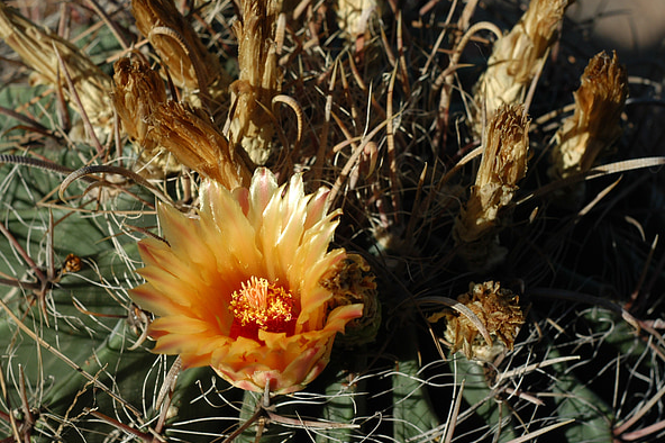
Q: Depth to the dried plant debris at pixel (525,46), please. (in inches)
A: approximately 10.8 in
Q: Next, the distance between the flower center at pixel (261,309) and the dried plant debris at pixel (525,46). (in inches)
A: approximately 4.2 in
Q: camera to the orange flower at pixel (247,283) distance pls
(in inches)
A: approximately 9.5 in
